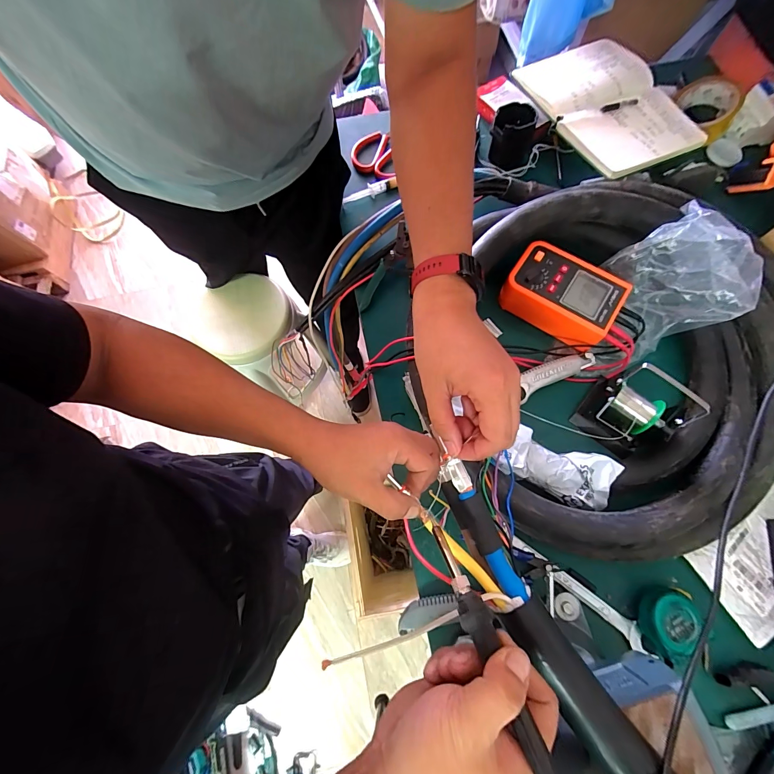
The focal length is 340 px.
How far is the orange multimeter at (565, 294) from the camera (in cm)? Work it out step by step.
Edges: (511, 269), (614, 323)
True span ≈ 17.2 cm
Span in pixels = √((614 - 511)² + (323 - 269)²) = 116 px
Distance from the camera = focal length · true span / span in pixels = 340 · 17.2 / 116 = 50.4 cm
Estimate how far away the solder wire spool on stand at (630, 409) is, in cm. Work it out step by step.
Edges: (570, 421), (710, 406)
True span ≈ 18.8 cm
Span in pixels = √((710 - 570)² + (421 - 406)²) = 141 px
Distance from the camera = focal length · true span / span in pixels = 340 · 18.8 / 141 = 45.3 cm
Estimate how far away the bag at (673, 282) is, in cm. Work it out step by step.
Edges: (625, 305), (754, 247)
True span ≈ 19.5 cm
Span in pixels = √((754 - 625)² + (305 - 247)²) = 141 px
Distance from the camera = focal length · true span / span in pixels = 340 · 19.5 / 141 = 47.0 cm
